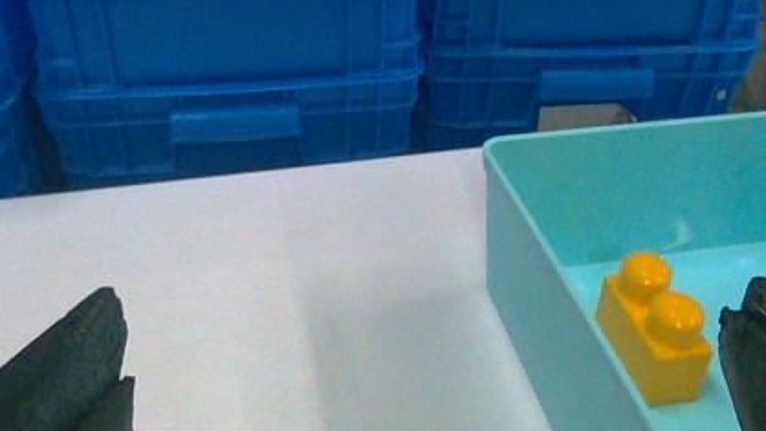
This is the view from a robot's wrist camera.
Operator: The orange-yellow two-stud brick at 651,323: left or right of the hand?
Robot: Right.
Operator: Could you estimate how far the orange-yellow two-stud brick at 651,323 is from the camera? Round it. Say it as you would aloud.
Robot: Thirty-seven centimetres.
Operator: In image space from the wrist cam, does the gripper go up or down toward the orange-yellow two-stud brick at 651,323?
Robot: Down.
